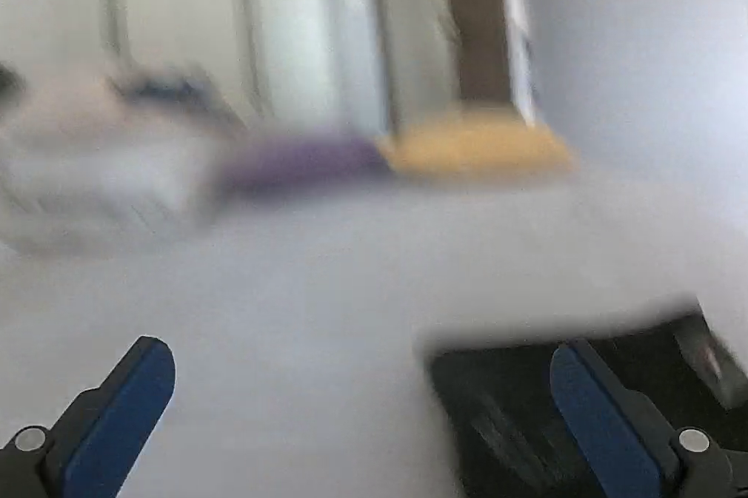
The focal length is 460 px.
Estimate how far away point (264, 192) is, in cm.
120.1
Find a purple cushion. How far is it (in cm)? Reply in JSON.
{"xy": [287, 162], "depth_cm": 119.4}
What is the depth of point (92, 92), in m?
0.861
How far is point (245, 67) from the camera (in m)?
2.739
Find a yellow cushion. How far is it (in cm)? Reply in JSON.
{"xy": [485, 141], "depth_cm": 110.4}
